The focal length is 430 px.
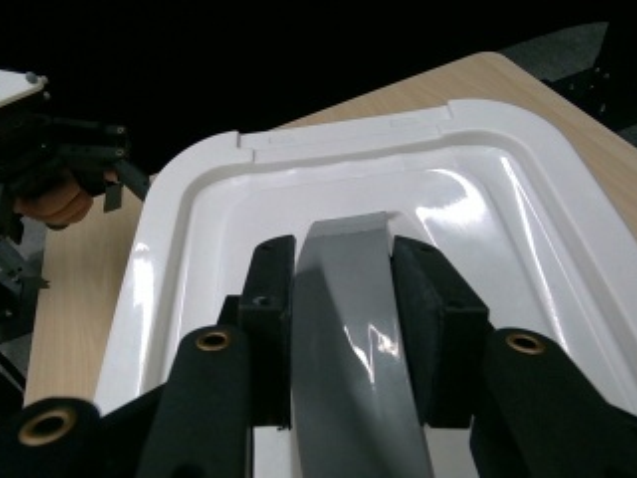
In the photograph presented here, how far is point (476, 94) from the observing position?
1.677 ft

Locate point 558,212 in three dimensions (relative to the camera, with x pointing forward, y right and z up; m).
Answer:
(0.139, 0.075, 0.008)

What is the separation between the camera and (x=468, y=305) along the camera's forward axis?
0.068m

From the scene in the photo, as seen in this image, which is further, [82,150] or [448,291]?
[82,150]

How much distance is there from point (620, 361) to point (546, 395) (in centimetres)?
6.1

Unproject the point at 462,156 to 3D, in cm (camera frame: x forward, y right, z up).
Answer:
(17.6, 5.8, 3.3)

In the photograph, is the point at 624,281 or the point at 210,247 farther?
the point at 210,247

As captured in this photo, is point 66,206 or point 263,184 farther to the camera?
point 66,206

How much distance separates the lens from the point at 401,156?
0.174 m

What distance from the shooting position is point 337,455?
67 millimetres

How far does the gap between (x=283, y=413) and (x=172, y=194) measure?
0.124 m

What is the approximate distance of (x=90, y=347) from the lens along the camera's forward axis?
1.268 ft

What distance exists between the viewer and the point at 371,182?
0.166m

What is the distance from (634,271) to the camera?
11.5 cm

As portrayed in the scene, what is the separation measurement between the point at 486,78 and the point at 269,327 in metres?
0.544

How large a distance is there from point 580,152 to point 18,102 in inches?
18.88

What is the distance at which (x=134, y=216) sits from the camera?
48.9cm

